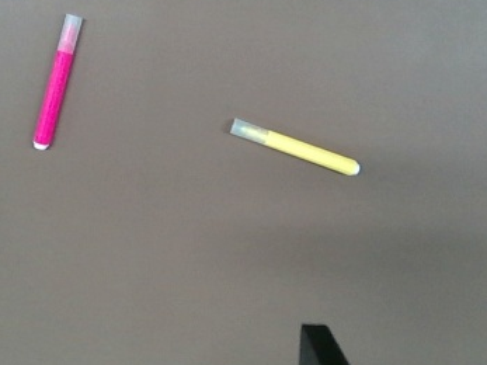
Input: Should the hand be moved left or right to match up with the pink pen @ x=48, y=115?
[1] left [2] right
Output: [1]
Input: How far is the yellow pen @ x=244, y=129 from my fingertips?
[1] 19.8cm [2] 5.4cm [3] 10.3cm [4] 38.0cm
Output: [4]
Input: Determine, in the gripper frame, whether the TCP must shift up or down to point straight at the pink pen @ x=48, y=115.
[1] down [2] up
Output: [2]
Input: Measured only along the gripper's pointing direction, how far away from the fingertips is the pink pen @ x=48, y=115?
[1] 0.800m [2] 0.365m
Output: [2]
